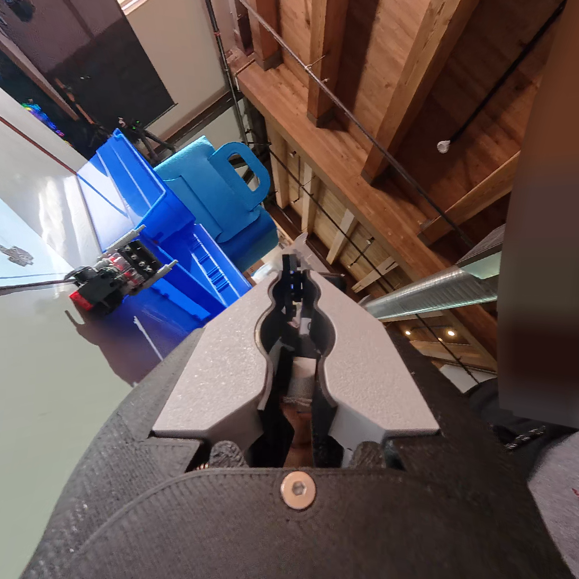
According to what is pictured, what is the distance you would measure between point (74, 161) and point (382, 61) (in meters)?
3.537

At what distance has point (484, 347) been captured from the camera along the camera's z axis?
376.5 cm

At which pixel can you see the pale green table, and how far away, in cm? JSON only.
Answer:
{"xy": [19, 383], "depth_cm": 13.1}

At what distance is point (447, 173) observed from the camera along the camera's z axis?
3225mm

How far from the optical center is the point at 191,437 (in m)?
0.063

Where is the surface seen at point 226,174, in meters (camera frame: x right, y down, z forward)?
(-0.163, -0.299, 0.757)

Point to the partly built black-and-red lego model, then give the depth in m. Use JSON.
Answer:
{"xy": [116, 275], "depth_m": 0.229}

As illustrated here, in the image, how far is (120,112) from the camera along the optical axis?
3.909m

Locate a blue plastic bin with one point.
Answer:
(166, 250)

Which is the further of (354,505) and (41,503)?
(41,503)

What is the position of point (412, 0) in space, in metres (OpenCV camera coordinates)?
(1.038, -2.391, 2.418)

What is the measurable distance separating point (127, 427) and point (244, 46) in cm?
576.2

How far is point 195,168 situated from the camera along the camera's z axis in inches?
29.92

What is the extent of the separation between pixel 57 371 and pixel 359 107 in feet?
14.488

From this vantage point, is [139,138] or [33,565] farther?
[139,138]

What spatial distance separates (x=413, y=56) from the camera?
2.377 m

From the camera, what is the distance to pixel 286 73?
4.477 meters

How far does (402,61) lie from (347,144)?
1.456m

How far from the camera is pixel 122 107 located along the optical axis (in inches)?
153.16
